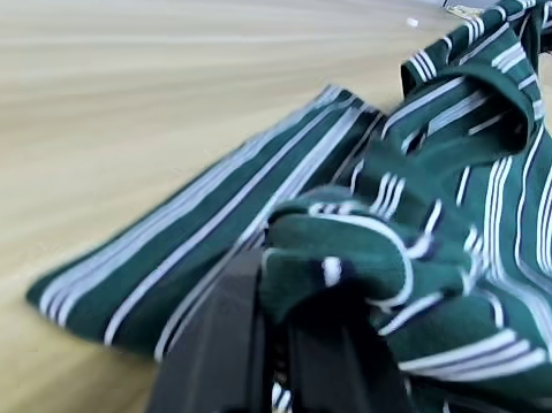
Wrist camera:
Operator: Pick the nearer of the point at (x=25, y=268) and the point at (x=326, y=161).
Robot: The point at (x=25, y=268).
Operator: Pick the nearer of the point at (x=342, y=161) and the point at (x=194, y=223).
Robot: The point at (x=194, y=223).
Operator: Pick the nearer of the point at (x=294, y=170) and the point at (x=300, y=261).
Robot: The point at (x=300, y=261).
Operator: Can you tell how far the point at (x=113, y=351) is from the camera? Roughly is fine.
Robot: 108 millimeters.
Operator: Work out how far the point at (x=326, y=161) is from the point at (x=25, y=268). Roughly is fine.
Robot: 168 millimeters.
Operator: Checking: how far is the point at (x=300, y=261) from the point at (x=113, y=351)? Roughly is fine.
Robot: 80 millimeters.
